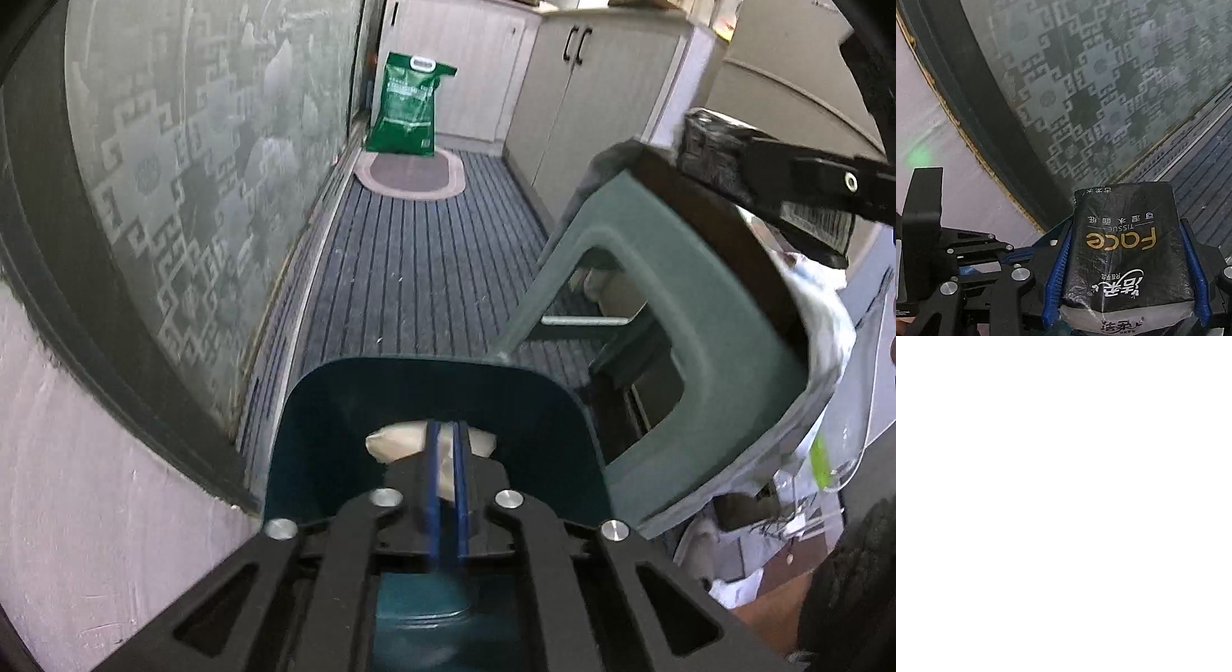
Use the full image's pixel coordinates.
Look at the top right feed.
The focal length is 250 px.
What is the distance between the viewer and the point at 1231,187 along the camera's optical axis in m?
0.598

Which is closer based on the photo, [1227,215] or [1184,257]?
[1184,257]

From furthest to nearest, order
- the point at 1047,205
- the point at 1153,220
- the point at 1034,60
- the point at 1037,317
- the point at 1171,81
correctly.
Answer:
the point at 1171,81 > the point at 1047,205 > the point at 1034,60 > the point at 1153,220 > the point at 1037,317

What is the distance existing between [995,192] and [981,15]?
0.246m

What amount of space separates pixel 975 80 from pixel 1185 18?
0.464 m

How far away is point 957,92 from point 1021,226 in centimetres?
24.6

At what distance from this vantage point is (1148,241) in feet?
0.312

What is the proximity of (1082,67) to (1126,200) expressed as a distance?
332mm

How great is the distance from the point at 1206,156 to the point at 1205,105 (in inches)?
6.41

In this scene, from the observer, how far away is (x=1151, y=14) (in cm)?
40.0

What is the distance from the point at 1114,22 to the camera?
37.7 centimetres

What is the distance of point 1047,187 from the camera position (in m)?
0.471

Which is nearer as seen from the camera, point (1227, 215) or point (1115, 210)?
point (1115, 210)

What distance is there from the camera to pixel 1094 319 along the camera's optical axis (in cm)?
7.7

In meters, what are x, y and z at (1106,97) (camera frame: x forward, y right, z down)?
(0.455, 0.078, -0.132)

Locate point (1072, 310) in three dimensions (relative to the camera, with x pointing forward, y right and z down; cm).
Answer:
(8.2, 0.0, 5.2)

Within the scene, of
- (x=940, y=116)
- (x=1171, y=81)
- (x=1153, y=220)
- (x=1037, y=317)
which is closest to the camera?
(x=1037, y=317)

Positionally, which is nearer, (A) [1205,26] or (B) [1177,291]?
(B) [1177,291]

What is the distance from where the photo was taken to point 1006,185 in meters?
0.391

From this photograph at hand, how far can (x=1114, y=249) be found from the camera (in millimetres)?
98

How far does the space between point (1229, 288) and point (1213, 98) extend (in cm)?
78.6

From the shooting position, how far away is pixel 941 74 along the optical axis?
264 mm

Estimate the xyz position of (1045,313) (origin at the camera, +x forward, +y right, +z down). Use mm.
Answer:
(70, -8, 45)
